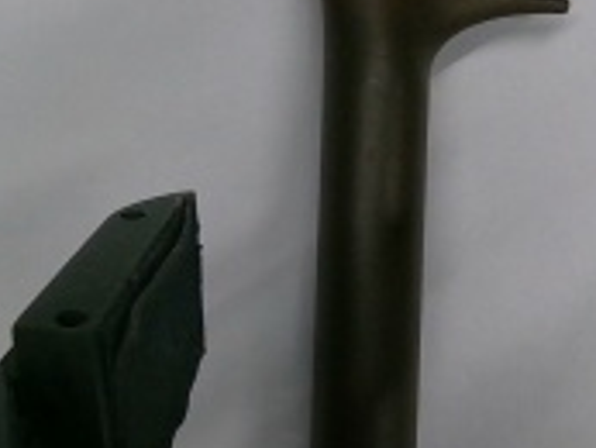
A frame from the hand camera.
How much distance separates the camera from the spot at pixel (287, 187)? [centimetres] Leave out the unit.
14.2
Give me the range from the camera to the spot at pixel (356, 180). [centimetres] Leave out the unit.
12.8
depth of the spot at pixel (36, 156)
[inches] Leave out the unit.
5.5
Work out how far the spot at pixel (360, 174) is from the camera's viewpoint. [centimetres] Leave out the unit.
12.8
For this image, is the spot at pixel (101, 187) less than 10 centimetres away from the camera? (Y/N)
N
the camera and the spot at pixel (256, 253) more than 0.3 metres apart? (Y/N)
N
